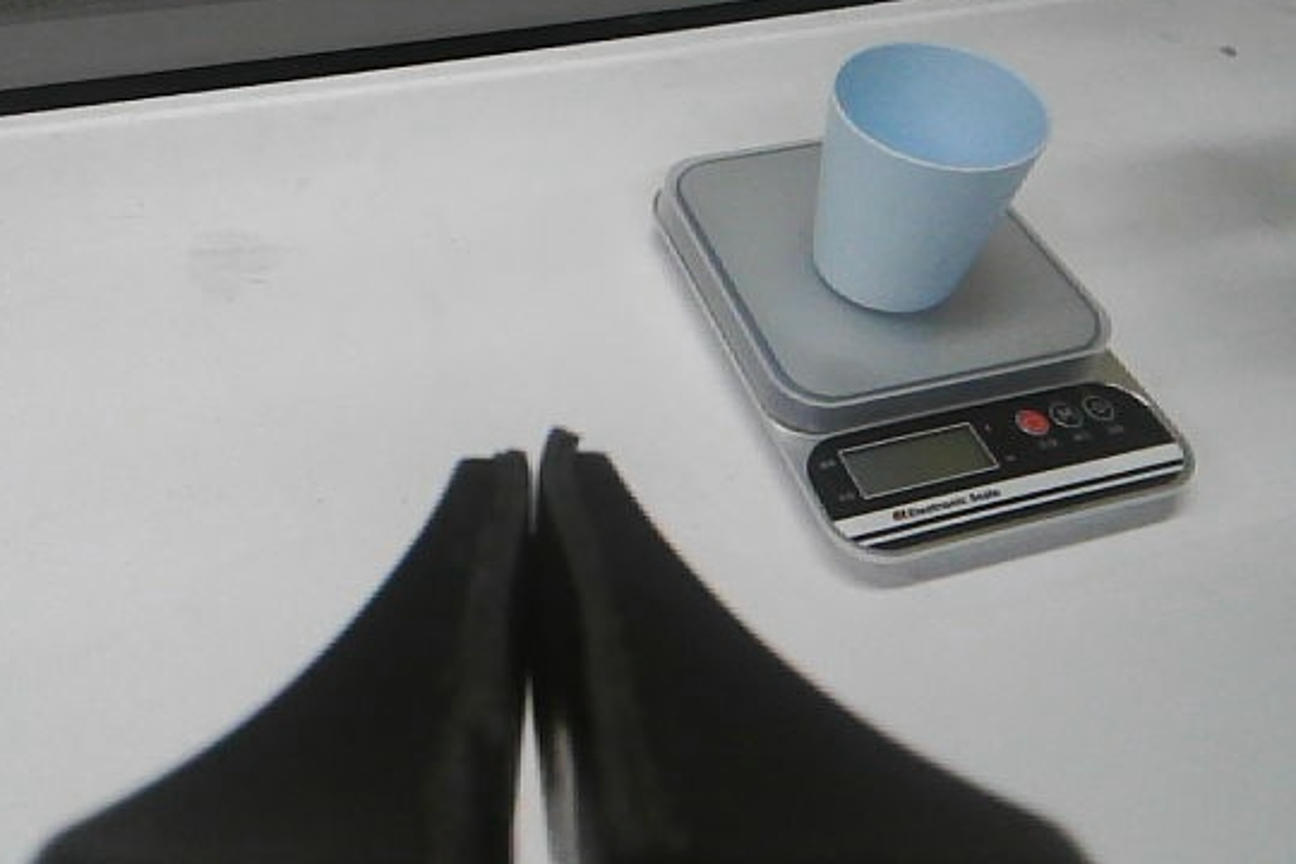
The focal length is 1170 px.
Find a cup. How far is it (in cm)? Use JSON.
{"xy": [937, 130], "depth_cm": 45.8}
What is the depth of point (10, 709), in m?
0.370
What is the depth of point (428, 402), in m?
0.466
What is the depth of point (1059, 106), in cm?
62.6
